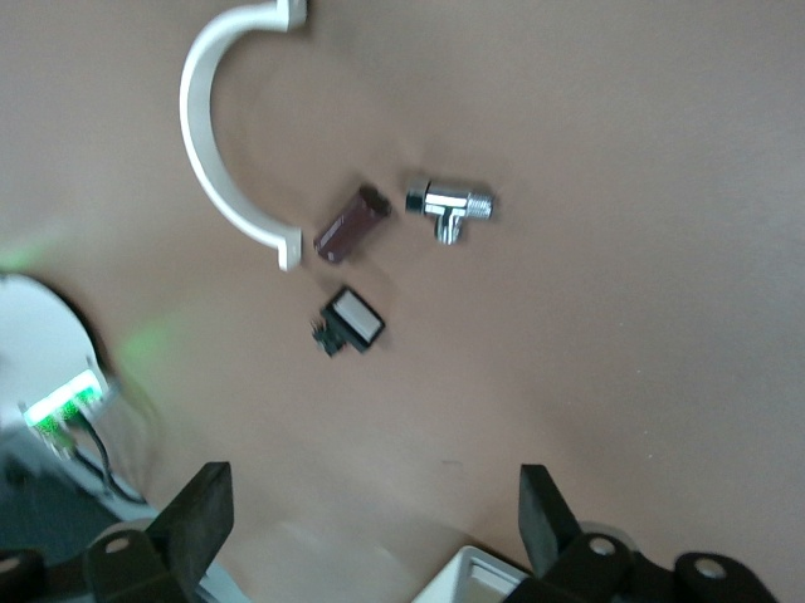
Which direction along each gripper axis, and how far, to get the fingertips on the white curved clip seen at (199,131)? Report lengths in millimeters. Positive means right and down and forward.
[-146, -176, 217]
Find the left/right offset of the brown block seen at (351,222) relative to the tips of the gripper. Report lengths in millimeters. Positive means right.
-29
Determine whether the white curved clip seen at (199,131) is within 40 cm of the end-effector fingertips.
Yes
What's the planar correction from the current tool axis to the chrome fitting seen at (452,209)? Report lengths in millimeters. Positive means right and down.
[40, -113]
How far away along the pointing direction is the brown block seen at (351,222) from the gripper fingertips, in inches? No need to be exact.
8
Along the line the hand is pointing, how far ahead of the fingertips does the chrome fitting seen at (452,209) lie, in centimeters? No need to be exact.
17
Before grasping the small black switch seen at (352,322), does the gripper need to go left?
Yes
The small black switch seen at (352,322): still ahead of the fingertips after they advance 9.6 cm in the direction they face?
Yes
